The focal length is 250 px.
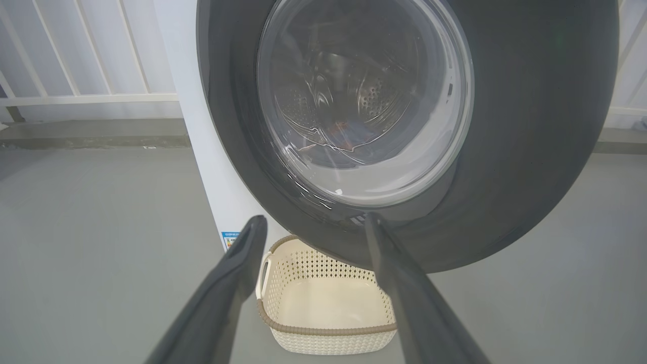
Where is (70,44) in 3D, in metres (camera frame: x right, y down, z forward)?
(-1.056, -0.551, 0.956)

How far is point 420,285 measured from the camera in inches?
2.73

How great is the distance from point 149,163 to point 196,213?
0.446 m

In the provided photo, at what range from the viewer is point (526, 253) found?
27.57 inches

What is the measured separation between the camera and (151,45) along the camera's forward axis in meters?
0.972

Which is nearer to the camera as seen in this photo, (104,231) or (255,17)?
(255,17)

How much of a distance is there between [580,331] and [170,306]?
910 mm

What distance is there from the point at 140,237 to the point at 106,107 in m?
0.869

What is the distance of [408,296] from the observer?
0.070 meters

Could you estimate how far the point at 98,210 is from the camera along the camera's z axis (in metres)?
0.798

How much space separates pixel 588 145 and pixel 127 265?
0.896m

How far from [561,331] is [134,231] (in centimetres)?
112.5

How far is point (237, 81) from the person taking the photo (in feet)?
1.269

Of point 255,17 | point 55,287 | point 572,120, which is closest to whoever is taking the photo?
point 572,120

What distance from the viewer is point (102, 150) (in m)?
1.130

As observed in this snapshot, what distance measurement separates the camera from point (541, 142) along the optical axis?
0.698 feet

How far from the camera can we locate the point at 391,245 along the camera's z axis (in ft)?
0.279

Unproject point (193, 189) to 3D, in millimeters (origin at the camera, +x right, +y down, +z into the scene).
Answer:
(-479, 46, 902)

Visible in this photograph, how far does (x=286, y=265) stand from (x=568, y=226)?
0.933 m

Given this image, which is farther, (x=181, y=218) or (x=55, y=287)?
(x=181, y=218)

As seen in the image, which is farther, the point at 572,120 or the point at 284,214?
the point at 284,214

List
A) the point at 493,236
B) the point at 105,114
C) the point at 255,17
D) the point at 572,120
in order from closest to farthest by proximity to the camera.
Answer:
the point at 572,120 < the point at 493,236 < the point at 255,17 < the point at 105,114

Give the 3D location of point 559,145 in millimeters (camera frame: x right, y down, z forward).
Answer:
(200, -27, 204)
